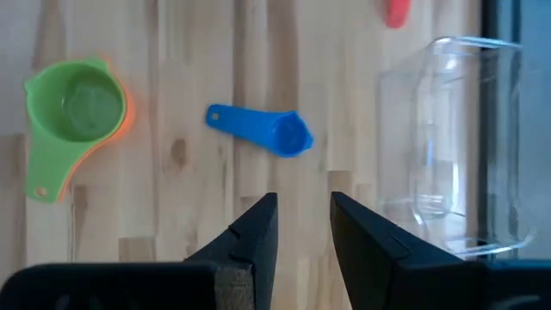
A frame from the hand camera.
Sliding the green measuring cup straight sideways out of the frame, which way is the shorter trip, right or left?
Left
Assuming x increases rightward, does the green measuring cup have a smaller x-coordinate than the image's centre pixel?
Yes
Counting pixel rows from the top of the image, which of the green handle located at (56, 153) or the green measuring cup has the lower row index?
The green measuring cup
